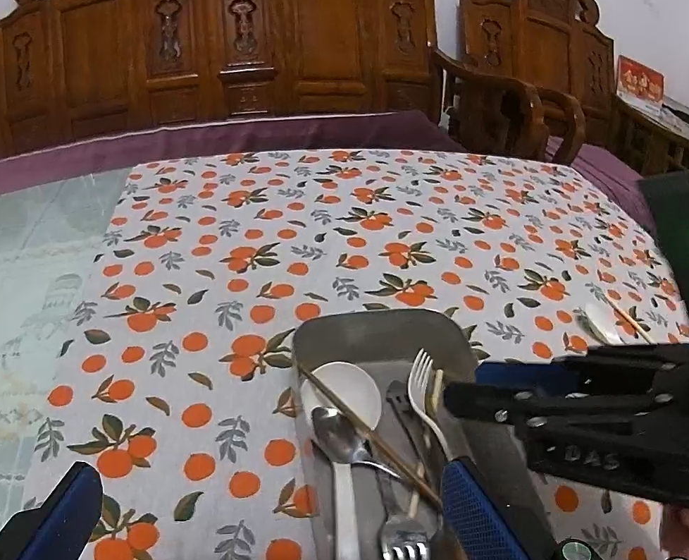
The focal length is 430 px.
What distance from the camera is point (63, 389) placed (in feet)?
0.925

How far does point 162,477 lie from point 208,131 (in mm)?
1037

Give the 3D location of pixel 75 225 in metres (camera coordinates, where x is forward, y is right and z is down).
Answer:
(0.484, -0.343, -0.083)

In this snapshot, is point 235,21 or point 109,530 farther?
point 235,21

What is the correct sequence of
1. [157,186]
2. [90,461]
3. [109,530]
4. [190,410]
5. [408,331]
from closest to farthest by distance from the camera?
[109,530] < [90,461] < [190,410] < [408,331] < [157,186]

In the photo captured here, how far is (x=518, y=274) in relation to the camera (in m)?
0.463

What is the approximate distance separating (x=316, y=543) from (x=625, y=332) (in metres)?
0.394

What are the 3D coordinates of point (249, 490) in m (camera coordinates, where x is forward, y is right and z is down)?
(0.243, -0.057, 0.131)

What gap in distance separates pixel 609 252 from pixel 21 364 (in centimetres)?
72.1

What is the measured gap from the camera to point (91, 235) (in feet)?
1.523

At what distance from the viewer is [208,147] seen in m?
1.000

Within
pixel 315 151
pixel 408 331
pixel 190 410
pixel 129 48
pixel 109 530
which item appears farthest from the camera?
pixel 129 48

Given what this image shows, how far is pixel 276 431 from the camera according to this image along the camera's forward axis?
28.0cm

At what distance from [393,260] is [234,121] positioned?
35.16 inches

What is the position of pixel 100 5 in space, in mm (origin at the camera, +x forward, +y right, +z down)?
(969, -675, -875)

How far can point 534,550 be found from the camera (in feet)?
0.226

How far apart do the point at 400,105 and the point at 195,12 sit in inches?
26.92

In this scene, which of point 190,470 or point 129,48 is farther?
point 129,48

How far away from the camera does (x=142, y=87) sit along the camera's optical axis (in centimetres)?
110.7

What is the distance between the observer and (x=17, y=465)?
0.224m

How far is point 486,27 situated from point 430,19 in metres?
0.210

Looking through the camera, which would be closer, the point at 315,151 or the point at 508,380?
the point at 508,380

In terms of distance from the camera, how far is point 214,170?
0.614 m
